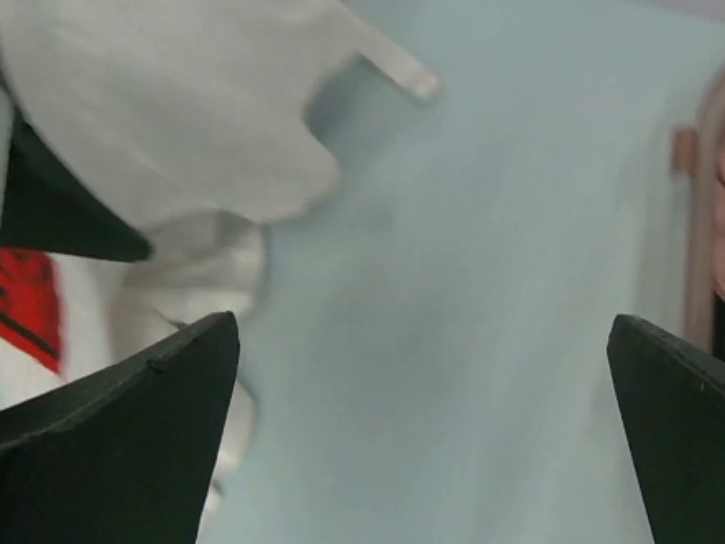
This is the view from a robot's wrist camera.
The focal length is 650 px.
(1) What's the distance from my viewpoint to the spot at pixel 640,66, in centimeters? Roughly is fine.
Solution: 54
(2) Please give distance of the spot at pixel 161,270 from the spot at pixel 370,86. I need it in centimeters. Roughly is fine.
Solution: 24
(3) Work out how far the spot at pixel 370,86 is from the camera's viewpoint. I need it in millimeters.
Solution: 586
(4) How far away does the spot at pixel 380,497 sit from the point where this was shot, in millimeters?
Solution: 456
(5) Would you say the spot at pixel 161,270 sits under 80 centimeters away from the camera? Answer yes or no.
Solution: Yes.
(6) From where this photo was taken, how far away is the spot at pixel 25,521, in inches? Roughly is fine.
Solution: 3
